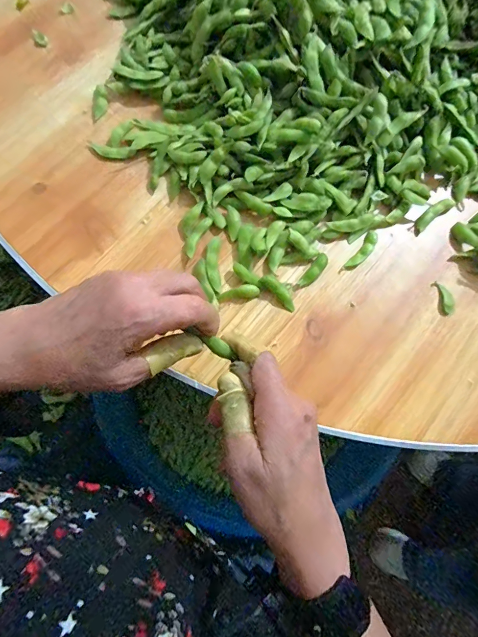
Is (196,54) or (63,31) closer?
(196,54)

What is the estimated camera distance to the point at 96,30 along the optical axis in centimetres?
41.5

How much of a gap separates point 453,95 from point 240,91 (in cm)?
21.1

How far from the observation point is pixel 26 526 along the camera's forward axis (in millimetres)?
219

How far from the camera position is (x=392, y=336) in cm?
33.7

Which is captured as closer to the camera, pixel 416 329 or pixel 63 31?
pixel 416 329

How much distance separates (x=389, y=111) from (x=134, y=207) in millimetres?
264

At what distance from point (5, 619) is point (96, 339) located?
5.89 inches

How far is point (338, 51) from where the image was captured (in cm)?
33.7

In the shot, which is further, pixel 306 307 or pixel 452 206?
pixel 452 206

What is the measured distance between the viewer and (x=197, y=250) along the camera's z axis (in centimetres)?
34.1

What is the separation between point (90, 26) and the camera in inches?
16.33

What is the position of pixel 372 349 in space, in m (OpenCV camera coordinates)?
(0.122, 0.028, 0.333)

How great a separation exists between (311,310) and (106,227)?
213 millimetres

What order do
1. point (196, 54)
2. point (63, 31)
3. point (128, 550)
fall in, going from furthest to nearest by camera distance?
point (63, 31), point (196, 54), point (128, 550)

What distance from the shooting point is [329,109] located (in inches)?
13.65

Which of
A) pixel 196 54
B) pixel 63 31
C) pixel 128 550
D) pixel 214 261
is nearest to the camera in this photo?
pixel 128 550

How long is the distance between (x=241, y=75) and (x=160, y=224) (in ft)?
0.532

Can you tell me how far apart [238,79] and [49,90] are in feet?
0.701

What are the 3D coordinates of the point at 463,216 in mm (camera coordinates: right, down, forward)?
(229, -104, 376)

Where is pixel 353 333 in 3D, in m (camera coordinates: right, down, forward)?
(0.106, 0.014, 0.337)

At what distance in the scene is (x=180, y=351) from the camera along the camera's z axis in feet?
0.811

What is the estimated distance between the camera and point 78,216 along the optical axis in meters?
0.349
